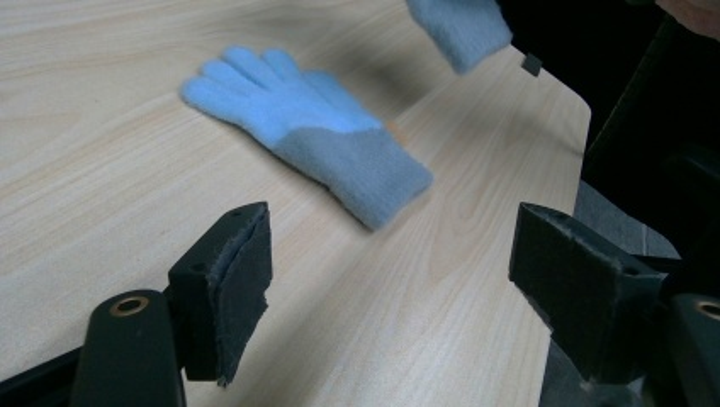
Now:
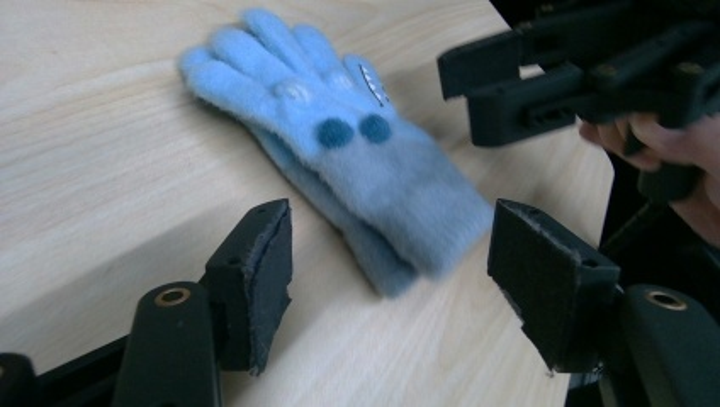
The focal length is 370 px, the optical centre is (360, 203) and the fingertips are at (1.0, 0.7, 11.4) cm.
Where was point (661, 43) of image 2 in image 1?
out of view
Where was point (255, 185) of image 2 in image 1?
[254, 166]
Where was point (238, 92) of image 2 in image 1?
[224, 105]
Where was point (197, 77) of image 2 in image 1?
[195, 99]
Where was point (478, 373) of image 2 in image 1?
[468, 282]
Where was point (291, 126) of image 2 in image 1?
[262, 125]
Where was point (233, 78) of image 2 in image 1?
[219, 96]
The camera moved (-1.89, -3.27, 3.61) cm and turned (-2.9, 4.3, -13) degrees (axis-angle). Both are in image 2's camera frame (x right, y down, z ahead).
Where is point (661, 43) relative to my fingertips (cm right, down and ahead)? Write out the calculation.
In image 1: out of view, so can't triangulate
Depth ~ 13.1 cm
Right of the camera ~ 10.8 cm
Down from the camera ~ -5.8 cm
From the fingertips = (right, down, depth) - fingertips = (10.8, -5.8, 13.1) - (1.0, 0.7, 11.4) = (9.8, -6.5, 1.7) cm
Between the fingers? no
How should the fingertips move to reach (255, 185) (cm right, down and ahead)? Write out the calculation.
In image 1: (254, 166)
Lens distortion: small
Without the rotation = (254, 166) rotated by (2.9, -4.3, 13) degrees = (236, 119)
Parallax in y = 119 - 185 = -66 px
Pixels from centre = 119 - 203 = -84 px
Depth = (focal length * move down - pixels from centre * move ahead) / parallax = (370 * (-3.27) - (-84) * 3.61) / (-66) = (-1209.9 - (-303.24)) / (-66) = -906.66 / (-66) = 13.7 cm
Right of the camera = (x - centre x) * depth / focal length = (255 - 360) * 13.7 / 370 = -3.9 cm
Down from the camera = (y - centre y) * depth / focal length = (185 - 203) * 13.7 / 370 = -0.7 cm
From the fingertips = (right, down, depth) - fingertips = (-3.9, -0.7, 13.7) - (1.0, 0.7, 11.4) = (-4.9, -1.4, 2.3) cm
Between the fingers? no
